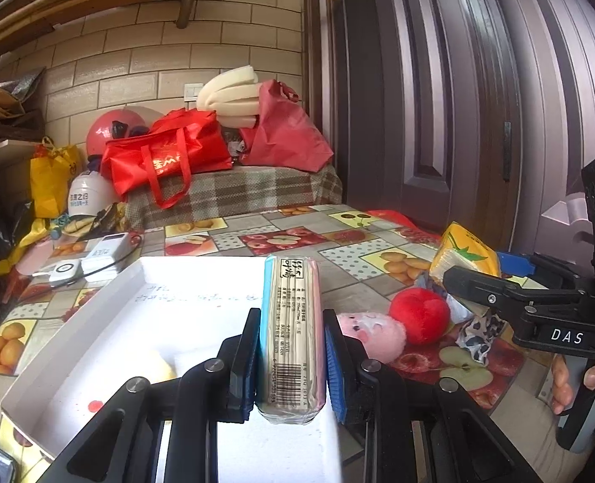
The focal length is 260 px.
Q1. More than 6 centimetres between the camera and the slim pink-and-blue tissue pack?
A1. Yes

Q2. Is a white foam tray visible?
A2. Yes

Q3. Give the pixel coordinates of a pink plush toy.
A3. (372, 332)

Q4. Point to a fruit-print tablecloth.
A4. (349, 249)

